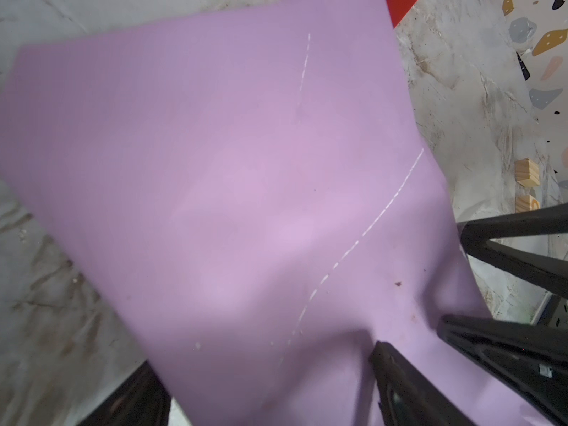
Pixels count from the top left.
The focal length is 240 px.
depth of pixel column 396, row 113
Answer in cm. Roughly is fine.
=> about 10 cm
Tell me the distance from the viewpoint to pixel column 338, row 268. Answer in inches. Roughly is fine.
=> about 3 in
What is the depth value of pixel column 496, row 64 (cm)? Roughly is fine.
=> about 37 cm
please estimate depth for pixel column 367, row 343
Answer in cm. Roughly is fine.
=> about 9 cm
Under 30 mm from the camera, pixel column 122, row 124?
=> no
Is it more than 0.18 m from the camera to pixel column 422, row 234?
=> no
